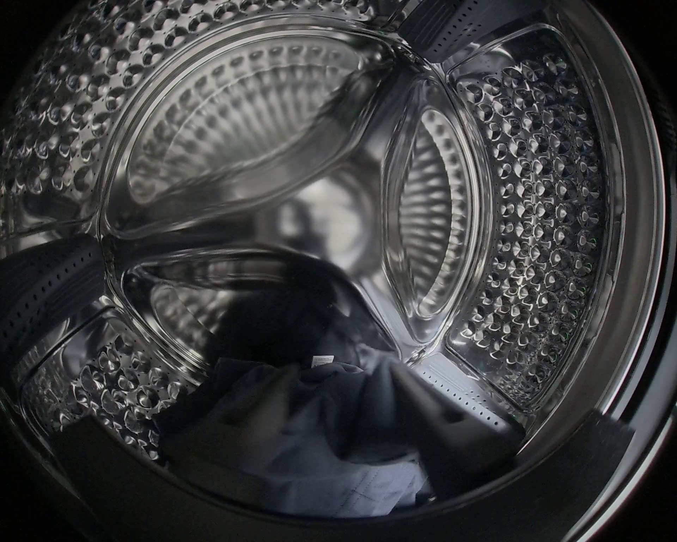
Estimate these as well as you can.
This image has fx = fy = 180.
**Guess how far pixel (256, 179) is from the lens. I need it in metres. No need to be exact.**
0.13 metres

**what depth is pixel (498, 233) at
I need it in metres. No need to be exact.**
0.21 metres

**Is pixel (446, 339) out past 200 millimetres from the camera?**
yep

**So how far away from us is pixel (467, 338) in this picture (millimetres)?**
229 millimetres

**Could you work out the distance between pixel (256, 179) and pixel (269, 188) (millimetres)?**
14 millimetres

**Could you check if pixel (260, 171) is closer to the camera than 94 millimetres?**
nope

